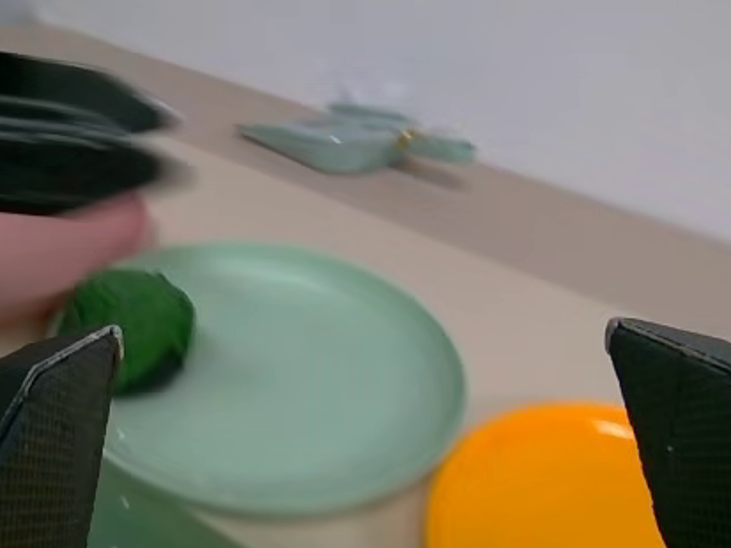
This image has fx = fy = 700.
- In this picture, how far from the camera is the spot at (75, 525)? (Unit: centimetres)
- About 7.8 centimeters.
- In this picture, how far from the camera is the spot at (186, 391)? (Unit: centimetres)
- About 30.8 centimeters.
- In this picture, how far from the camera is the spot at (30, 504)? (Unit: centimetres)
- About 6.5 centimeters.
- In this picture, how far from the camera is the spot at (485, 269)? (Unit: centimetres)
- About 47.4 centimeters.
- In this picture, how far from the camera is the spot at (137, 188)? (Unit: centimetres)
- About 17.9 centimeters.
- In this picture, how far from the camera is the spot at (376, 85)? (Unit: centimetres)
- About 68.6 centimeters.
